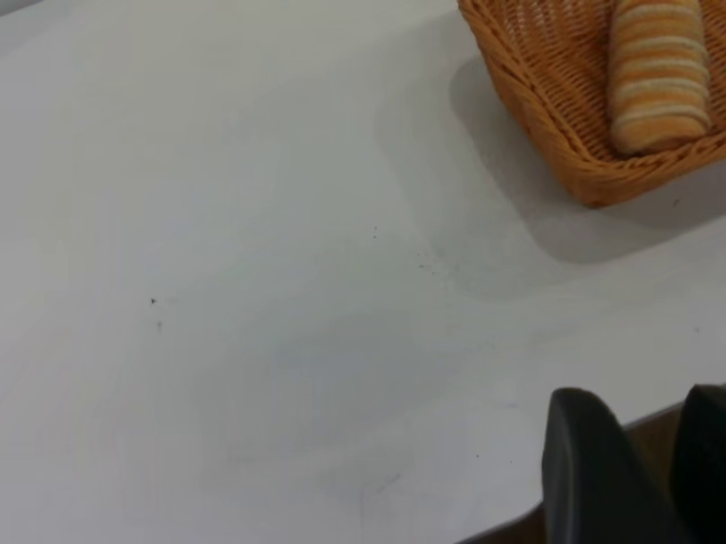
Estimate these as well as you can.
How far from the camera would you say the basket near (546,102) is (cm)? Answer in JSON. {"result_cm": 42.7}
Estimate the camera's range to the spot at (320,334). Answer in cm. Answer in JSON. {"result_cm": 46.7}
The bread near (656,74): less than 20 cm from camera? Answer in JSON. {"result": false}
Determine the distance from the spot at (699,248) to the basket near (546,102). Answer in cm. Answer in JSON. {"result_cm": 14.5}
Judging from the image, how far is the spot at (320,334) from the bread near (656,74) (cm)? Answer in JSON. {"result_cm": 28.4}
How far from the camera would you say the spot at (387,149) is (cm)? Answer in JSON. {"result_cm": 53.1}
